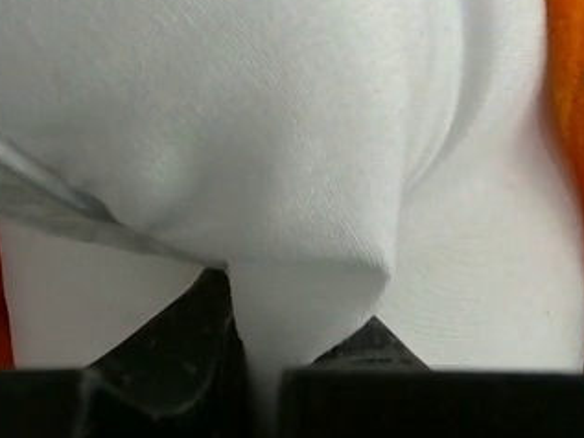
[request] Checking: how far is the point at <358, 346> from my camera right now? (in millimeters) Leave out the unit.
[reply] 87
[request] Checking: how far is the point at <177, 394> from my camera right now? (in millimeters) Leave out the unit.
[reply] 70
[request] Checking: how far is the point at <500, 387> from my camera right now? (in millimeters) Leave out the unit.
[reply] 33
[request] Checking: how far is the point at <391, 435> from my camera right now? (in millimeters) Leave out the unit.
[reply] 34
